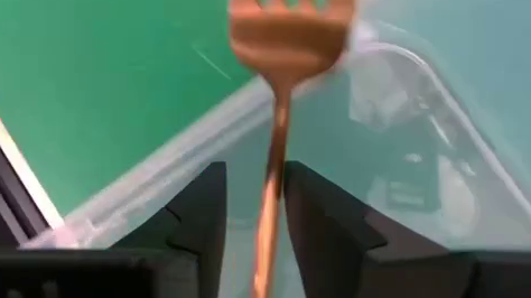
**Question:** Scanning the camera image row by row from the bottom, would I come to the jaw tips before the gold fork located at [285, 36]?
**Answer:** yes

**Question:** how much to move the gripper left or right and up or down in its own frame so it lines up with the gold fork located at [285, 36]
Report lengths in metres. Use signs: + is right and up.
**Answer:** (0.007, 0.040)

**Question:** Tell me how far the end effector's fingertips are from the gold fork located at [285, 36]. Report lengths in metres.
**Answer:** 0.041

